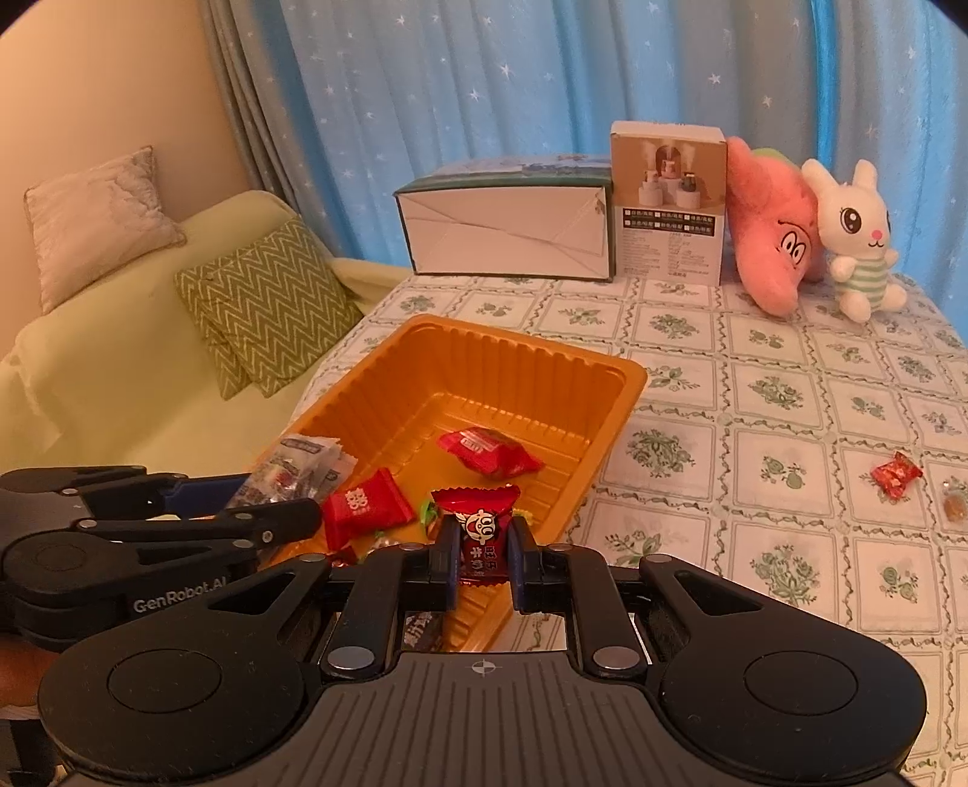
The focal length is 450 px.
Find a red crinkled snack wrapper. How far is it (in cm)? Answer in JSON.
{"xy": [371, 507], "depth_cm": 30.2}
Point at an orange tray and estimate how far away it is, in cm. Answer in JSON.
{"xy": [441, 375], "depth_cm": 40.5}
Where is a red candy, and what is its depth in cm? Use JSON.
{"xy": [482, 512], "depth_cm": 13.6}
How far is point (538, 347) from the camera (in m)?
0.336
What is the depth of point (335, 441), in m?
0.211
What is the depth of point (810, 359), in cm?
35.9
